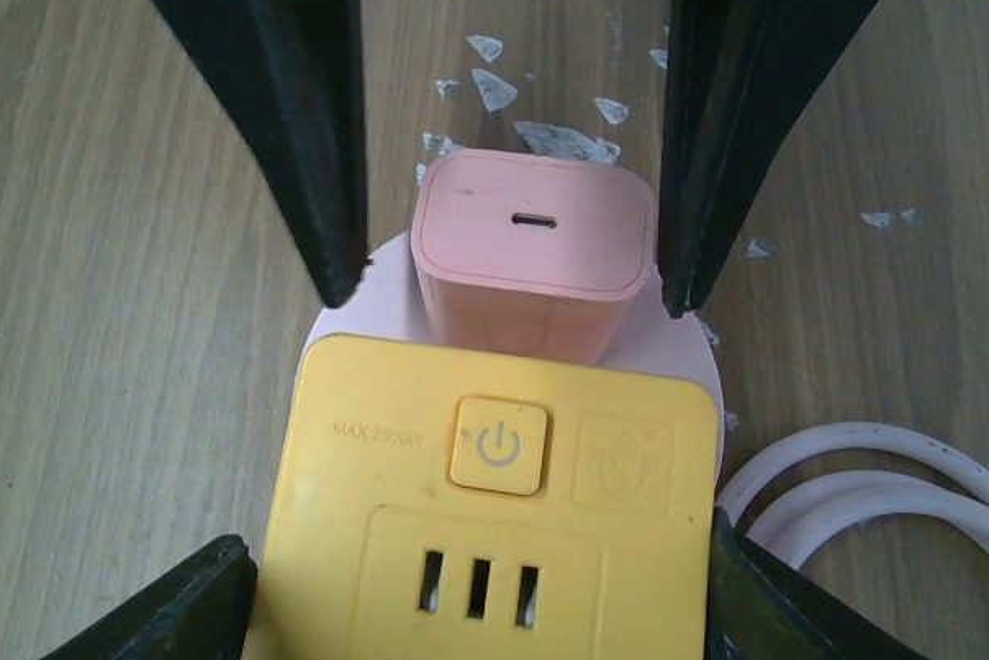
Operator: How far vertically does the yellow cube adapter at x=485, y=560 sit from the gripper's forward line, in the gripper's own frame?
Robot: up: 10 millimetres
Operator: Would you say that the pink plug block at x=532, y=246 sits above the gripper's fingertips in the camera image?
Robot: yes
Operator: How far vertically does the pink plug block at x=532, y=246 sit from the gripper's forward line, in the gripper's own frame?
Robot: up: 38 millimetres
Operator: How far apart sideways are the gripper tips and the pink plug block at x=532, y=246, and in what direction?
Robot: right: 11 millimetres
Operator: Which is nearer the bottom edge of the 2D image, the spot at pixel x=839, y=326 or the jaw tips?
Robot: the jaw tips
